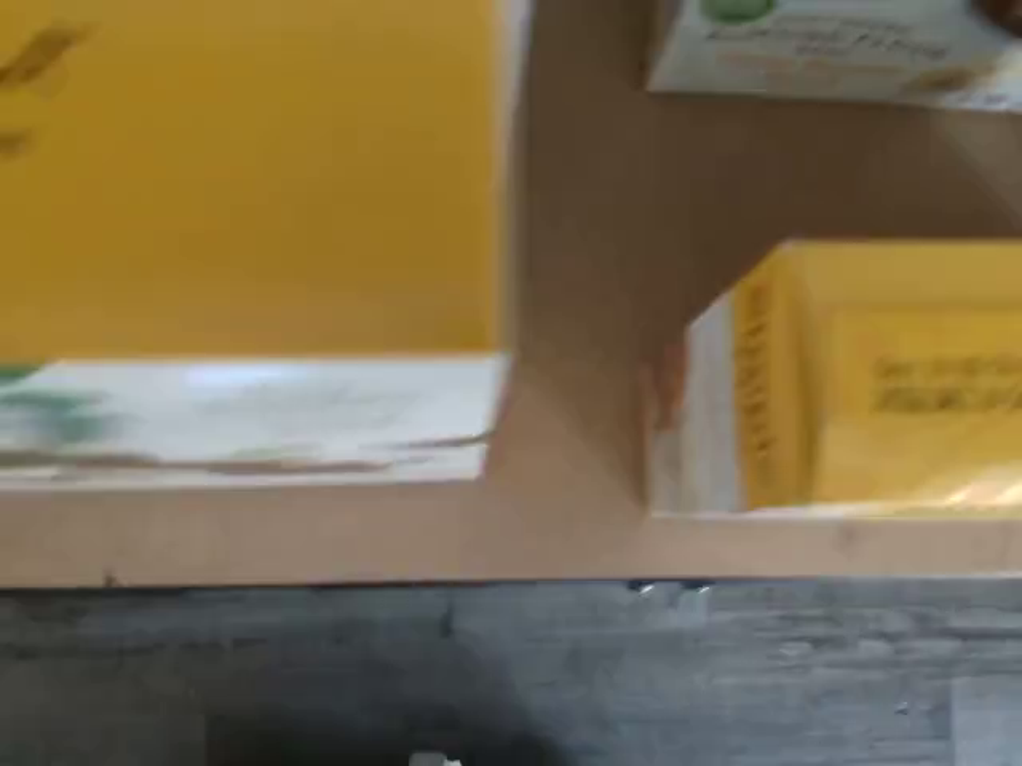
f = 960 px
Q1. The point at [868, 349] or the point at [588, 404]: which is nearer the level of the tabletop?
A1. point at [588, 404]

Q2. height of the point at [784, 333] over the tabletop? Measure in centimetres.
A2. 13

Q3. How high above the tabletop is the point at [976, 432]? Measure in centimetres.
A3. 13

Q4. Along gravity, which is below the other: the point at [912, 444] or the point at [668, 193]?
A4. point at [668, 193]

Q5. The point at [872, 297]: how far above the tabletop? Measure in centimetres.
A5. 13

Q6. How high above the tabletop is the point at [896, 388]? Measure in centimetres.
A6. 14

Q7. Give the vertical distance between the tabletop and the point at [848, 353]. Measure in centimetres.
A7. 13

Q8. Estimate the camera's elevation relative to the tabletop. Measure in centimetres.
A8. 29

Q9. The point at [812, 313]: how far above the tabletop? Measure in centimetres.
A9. 13

